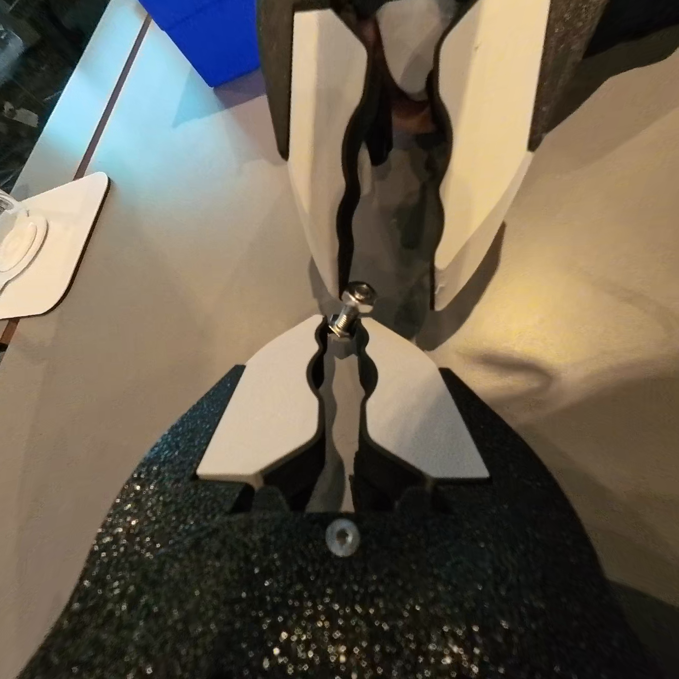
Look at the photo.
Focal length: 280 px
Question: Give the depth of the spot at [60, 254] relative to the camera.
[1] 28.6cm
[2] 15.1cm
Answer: [1] 28.6cm

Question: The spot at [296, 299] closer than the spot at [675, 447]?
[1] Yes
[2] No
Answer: [2] No

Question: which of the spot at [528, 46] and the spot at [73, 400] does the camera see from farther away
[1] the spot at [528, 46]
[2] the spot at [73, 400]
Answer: [2] the spot at [73, 400]

